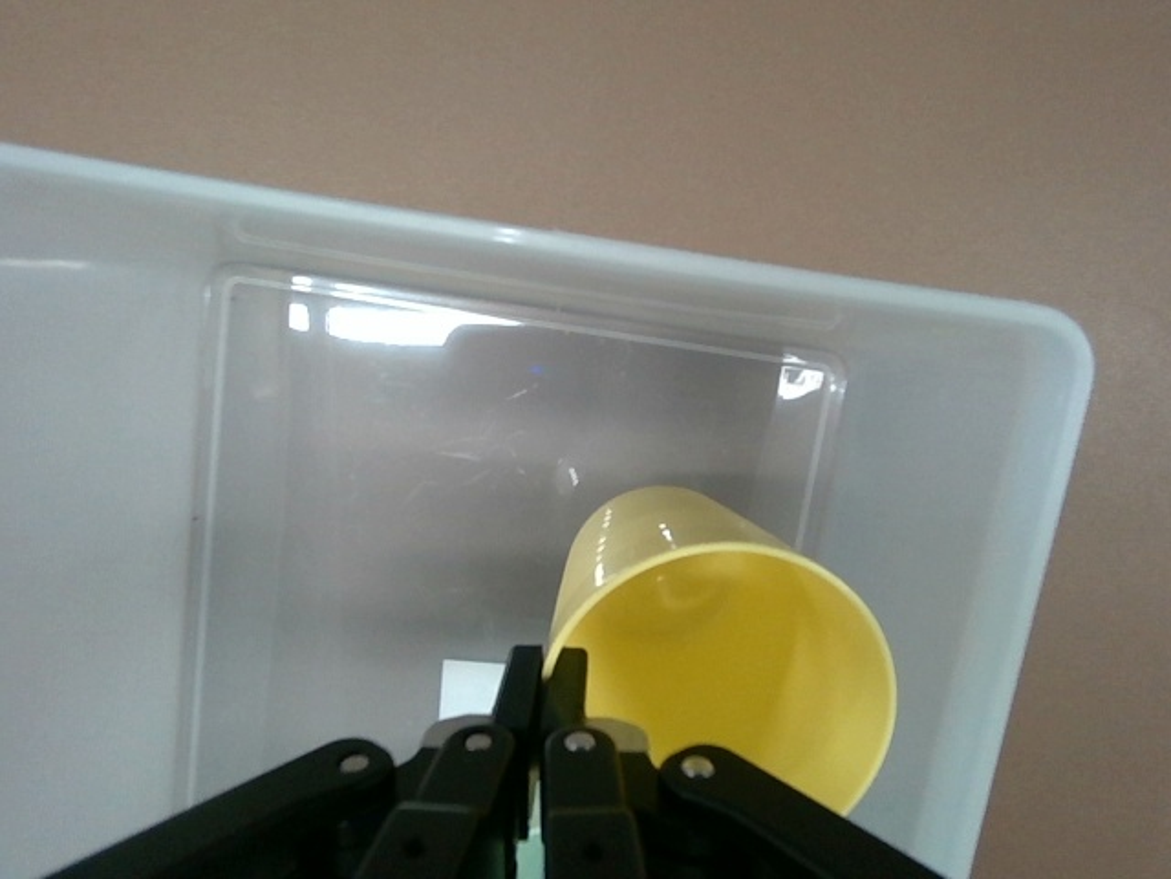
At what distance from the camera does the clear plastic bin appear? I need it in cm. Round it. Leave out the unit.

25

